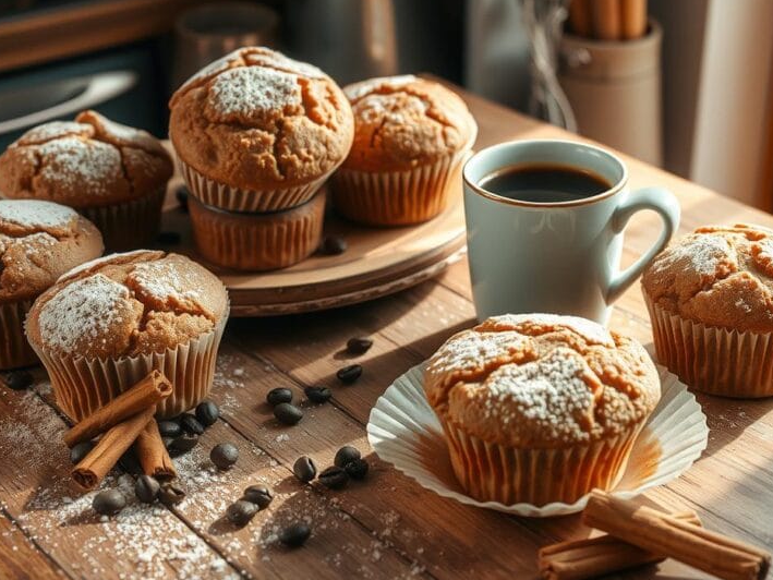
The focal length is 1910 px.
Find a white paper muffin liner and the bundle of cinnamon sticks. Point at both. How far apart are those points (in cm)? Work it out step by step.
White paper muffin liner: at (435, 471), depth ≈ 70.5 cm
Bundle of cinnamon sticks: at (123, 434), depth ≈ 72.0 cm
Difference across the image ≈ 11.8 cm
Depth difference = 72.0 − 70.5 = 1.5 cm
Straight-line distance = √(difference across the image² + depth difference²) = √(11.8² + 1.5²) = 11.9 cm
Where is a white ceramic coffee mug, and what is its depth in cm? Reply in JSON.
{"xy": [556, 233], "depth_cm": 75.7}
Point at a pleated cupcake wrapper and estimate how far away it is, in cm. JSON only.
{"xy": [125, 371], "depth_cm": 73.4}
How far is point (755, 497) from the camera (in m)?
0.694
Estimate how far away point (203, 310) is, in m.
0.747
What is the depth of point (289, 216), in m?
0.811
